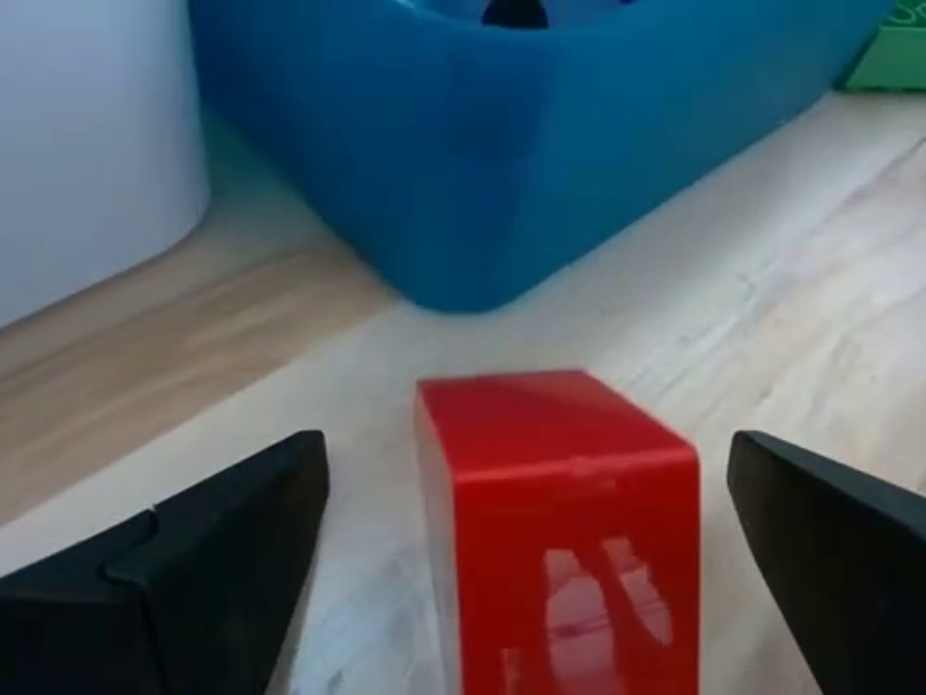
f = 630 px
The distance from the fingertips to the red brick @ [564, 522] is 4 cm.
